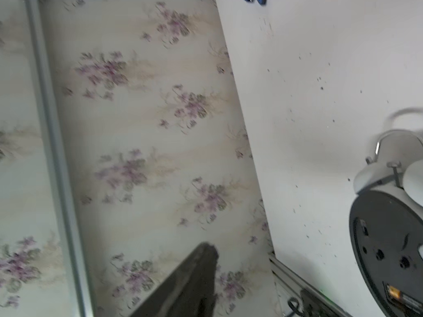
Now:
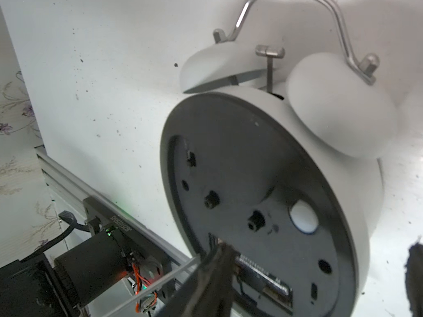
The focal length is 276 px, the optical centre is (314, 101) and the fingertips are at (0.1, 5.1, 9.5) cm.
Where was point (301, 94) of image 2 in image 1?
[411, 184]
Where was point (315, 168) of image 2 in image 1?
out of view
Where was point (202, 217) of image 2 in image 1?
[376, 271]
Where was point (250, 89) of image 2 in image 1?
[388, 186]
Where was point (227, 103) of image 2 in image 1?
[377, 194]
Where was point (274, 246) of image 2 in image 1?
[417, 278]
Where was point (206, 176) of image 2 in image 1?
[374, 241]
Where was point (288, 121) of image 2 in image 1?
[406, 200]
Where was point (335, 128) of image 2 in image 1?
out of view
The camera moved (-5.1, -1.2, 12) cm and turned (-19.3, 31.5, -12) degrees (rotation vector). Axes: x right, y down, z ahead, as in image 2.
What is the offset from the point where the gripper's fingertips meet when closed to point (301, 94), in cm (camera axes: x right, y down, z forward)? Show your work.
Match in image 1: (411, 184)
Lens distortion: small
Without the rotation = (411, 184) rotated by (19.3, -31.5, 12) degrees = (245, 87)
Disparity in x = 245 - 301 = -56 px
Pixels from centre = 245 - 314 = -69 px
Depth = (focal length × move right - pixels from centre × move ahead) / disparity = (276 × (-5.1) - (-69) × 12) / (-56) = (-1407.6 - (-828)) / (-56) = -579.6 / (-56) = 10.3 cm
Right of the camera = (x - centre x) × depth / focal length = (301 - 314) × 10.3 / 276 = -0.5 cm
Down from the camera = (y - centre y) × depth / focal length = (94 - 101) × 10.3 / 276 = -0.3 cm
Offset = (right, down, depth) - fingertips = (-0.5, -0.3, 10.3) - (0.1, 5.1, 9.5) = (-0.6, -5.4, 0.8) cm
Is that point where the fingertips would close? no
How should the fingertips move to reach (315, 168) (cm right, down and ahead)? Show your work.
Match in image 1: out of view, so can't triangulate
Estimated depth ≈ 9.3 cm
Right of the camera ≈ 0.0 cm
Down from the camera ≈ 2.1 cm
Offset = (right, down, depth) - fingertips = (0.0, 2.1, 9.3) - (0.1, 5.1, 9.5) = (-0.1, -3.0, -0.2) cm
Is that point where the fingertips would close? no
